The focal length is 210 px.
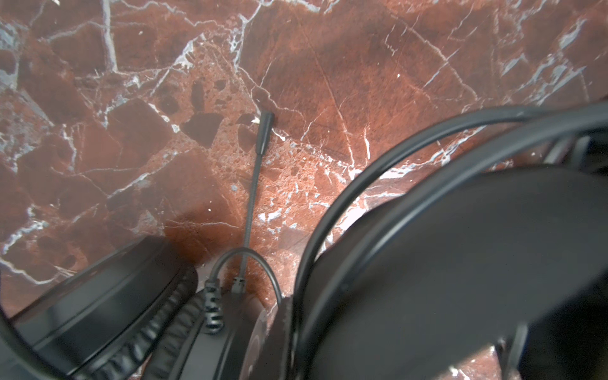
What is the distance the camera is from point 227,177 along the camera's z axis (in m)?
0.17

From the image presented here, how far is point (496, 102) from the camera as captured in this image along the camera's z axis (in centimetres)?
14.6

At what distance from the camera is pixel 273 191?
0.17 m

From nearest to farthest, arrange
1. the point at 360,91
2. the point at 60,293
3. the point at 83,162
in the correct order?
the point at 60,293 < the point at 360,91 < the point at 83,162

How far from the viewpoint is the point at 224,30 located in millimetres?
146

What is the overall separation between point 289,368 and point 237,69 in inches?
6.34

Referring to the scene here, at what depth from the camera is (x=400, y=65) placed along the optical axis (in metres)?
0.14

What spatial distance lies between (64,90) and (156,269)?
0.15 metres

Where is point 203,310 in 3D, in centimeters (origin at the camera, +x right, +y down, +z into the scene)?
(-5.7, 6.5, 12.3)

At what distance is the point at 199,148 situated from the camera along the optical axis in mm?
162

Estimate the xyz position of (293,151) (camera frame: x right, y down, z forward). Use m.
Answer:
(-0.007, -0.026, 0.159)

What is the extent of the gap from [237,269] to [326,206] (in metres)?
0.09

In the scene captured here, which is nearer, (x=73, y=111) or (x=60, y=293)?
(x=60, y=293)

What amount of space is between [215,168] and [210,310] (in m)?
0.09

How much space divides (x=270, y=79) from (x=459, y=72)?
12.8 cm

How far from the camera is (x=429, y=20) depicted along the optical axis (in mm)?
138

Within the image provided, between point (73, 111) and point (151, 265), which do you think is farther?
point (73, 111)

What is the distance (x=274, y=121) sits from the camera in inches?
6.13

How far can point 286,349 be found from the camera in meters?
0.07

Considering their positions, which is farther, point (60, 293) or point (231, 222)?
point (231, 222)

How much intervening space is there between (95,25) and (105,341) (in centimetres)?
18.9

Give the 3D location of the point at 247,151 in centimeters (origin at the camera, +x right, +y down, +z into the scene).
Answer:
(-4.2, -2.7, 16.1)

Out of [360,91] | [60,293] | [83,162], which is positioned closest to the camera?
[60,293]
